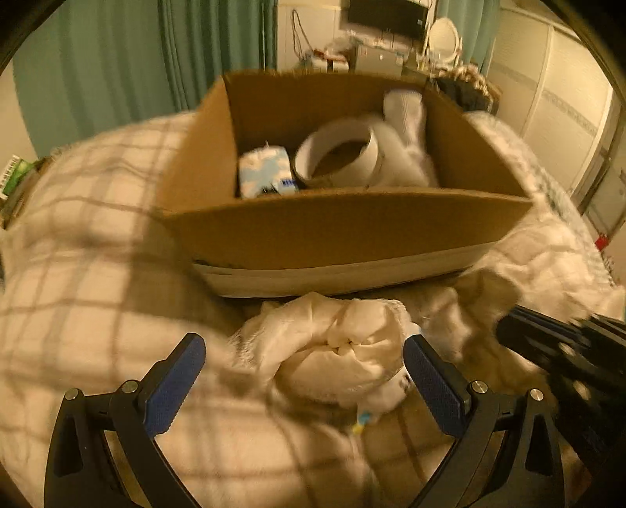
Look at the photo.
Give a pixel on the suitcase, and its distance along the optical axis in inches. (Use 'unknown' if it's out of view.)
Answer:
unknown
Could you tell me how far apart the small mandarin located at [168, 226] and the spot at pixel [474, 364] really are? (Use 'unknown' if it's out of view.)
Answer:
unknown
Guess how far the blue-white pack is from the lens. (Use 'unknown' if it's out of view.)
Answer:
8.2 inches
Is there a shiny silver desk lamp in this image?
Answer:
Nope
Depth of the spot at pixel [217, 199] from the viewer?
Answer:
6.2 inches
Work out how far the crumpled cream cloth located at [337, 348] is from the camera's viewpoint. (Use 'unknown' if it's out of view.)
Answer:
4.6 inches
